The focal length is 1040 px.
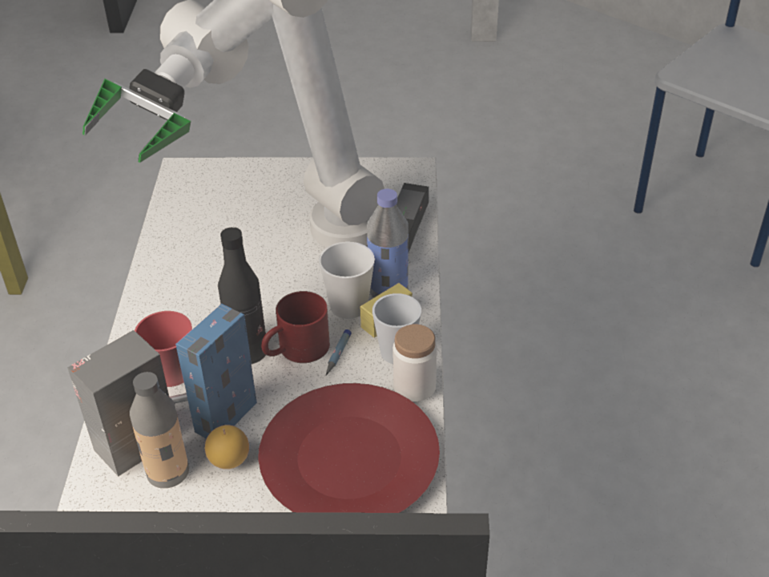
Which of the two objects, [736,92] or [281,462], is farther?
[736,92]

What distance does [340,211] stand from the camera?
5.553 feet

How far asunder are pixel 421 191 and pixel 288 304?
37.6 centimetres

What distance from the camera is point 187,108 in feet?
11.782

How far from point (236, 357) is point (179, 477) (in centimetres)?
17.7

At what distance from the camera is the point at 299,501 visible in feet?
4.480

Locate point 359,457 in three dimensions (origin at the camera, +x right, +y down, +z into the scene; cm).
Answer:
(-3.5, 23.3, 142.9)

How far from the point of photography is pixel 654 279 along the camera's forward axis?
290.6cm

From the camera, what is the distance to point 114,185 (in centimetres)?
326.7

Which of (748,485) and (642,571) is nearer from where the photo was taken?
(642,571)

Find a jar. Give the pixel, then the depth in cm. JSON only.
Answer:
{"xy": [415, 362], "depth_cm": 144.8}

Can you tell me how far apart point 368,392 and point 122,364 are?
1.178ft

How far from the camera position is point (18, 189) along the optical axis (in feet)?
10.691

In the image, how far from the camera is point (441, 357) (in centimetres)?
157.5

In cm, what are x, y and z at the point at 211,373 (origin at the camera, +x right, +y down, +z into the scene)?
(-23.0, 11.3, 137.5)

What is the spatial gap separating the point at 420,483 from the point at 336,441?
0.471ft

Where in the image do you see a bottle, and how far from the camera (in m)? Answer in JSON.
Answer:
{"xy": [158, 433], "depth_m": 1.326}

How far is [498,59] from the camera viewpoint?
149.82 inches
